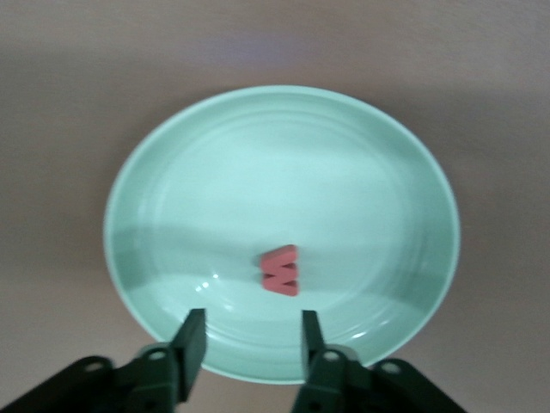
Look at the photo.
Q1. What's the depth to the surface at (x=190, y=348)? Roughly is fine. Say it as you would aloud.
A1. thirteen centimetres

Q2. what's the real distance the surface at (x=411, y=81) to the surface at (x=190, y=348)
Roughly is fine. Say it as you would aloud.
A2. seventeen centimetres

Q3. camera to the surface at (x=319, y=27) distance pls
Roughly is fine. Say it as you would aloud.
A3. sixteen centimetres

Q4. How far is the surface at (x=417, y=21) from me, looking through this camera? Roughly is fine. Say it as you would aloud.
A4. sixteen centimetres

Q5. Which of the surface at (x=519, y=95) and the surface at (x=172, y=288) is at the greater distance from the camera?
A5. the surface at (x=172, y=288)

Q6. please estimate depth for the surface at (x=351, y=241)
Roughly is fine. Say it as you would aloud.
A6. twenty-one centimetres

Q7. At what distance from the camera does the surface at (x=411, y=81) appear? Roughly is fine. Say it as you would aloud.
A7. seventeen centimetres

